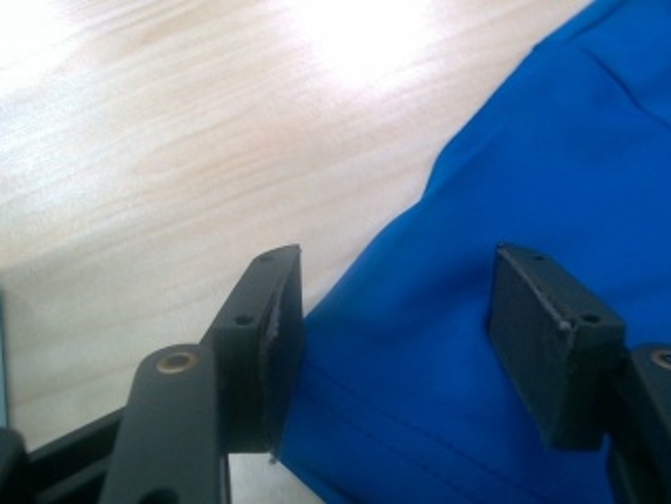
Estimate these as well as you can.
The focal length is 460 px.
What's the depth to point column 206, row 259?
I'd estimate 13.0cm.
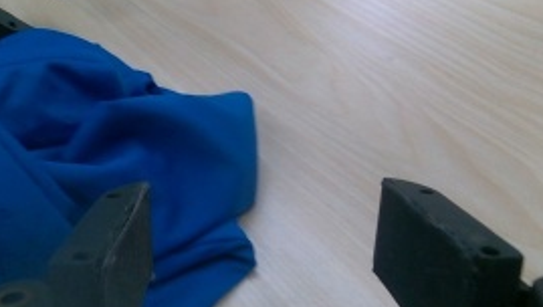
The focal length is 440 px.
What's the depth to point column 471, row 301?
I'd estimate 7.2cm.
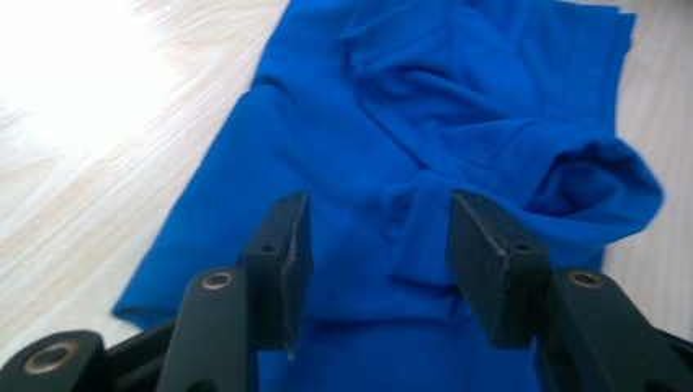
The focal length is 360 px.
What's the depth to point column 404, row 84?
I'd estimate 18.4cm.
